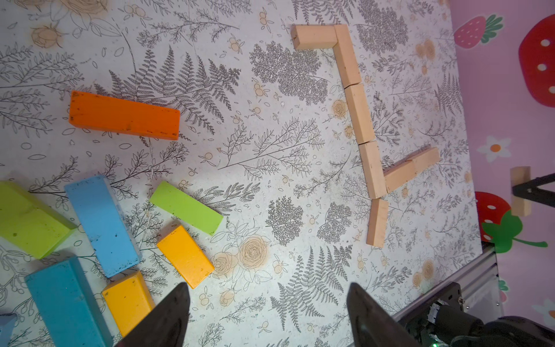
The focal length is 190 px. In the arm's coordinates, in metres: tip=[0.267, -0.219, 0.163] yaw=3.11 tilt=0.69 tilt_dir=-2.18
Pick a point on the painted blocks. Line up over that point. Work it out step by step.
Painted blocks: at (102, 222)
Spot straight below the gripper: (218, 236)
Offset right in the image ≈ -0.108 m
Offset up in the image ≈ 0.022 m
Image right, in the arm's axes = (cos(yaw), sin(yaw)) = (cos(3.11), sin(3.11)) = (-1.000, 0.032)
Image up, in the arm's axes = (-sin(yaw), cos(yaw)) = (-0.032, -1.000)
Move = offset right × image right + offset up × image up = -0.108 × (-1.000, 0.032) + 0.022 × (-0.032, -1.000) = (0.107, -0.025) m
Goal = tip + move = (0.267, -0.219) + (0.107, -0.025) = (0.374, -0.244) m
Length of the move = √(0.107² + (-0.025)²) = 0.110 m
Lined up before the move (within 0.02 m)? 0.110 ≥ 0.02, so no
